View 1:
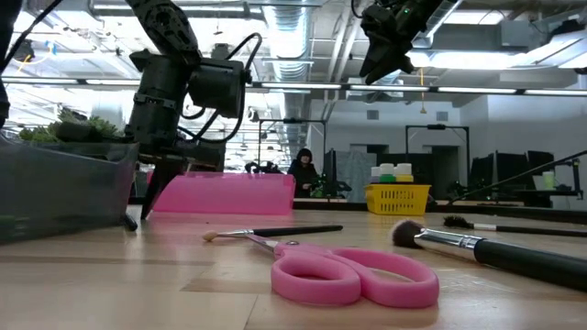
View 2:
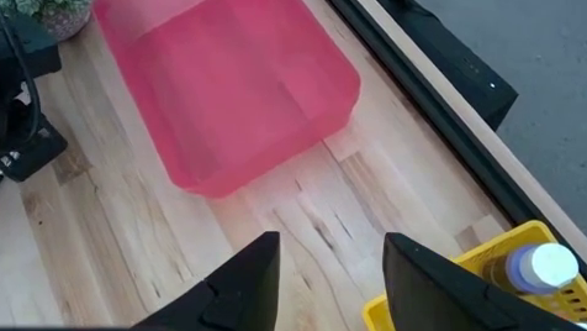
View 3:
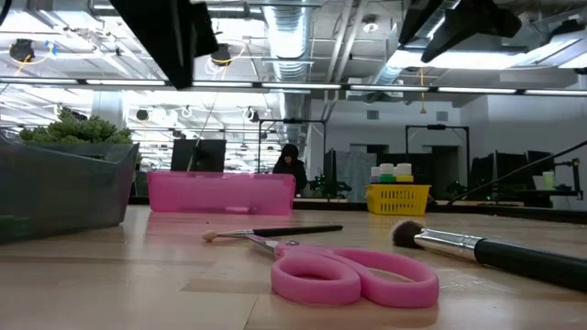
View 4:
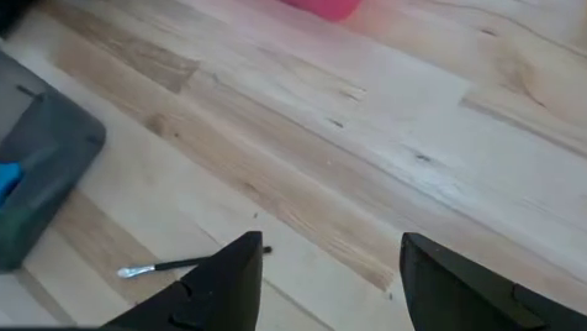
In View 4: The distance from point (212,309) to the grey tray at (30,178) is 423 mm.
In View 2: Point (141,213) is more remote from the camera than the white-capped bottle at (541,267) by 161 mm.
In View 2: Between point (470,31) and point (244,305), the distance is 1541 mm.
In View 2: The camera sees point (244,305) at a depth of 65 mm.
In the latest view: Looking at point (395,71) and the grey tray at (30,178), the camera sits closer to point (395,71).
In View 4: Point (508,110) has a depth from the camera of 306 mm.
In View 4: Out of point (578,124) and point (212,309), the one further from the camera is point (578,124).
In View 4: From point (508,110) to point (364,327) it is 195 mm.
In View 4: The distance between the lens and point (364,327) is 287 mm.
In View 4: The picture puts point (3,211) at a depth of 396 mm.
